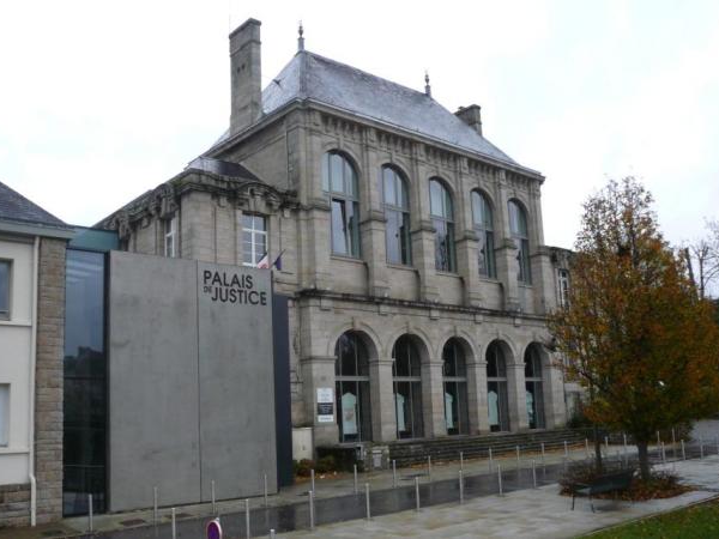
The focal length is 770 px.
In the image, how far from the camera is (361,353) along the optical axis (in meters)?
30.8

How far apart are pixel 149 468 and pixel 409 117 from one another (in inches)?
914

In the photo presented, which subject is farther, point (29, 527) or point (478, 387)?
point (478, 387)

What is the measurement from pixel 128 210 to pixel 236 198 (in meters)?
6.15

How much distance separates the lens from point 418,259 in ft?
110

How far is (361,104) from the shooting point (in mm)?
34228

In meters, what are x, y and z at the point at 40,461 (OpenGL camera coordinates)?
(-6.93, -4.18, -16.56)

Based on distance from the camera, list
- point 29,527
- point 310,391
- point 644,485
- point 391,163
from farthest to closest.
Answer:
point 391,163 > point 310,391 > point 644,485 > point 29,527

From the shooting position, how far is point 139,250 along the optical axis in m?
30.6

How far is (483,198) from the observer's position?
38012 mm

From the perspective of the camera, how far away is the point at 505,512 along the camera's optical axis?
1682 cm

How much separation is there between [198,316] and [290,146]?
38.6 feet

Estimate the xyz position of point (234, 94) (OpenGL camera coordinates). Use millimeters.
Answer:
(-5459, 7653, -33423)

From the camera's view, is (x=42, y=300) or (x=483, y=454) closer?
(x=42, y=300)

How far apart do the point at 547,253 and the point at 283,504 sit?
24.9 metres

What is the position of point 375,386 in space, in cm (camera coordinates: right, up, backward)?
(63, -455, -2999)

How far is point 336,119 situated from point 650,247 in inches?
588

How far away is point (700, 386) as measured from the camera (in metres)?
19.3

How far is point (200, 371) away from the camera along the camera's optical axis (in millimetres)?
19886

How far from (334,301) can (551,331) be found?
1005 cm

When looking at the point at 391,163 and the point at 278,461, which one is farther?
the point at 391,163

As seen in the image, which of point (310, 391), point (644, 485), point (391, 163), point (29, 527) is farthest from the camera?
point (391, 163)

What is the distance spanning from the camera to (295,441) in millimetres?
26194
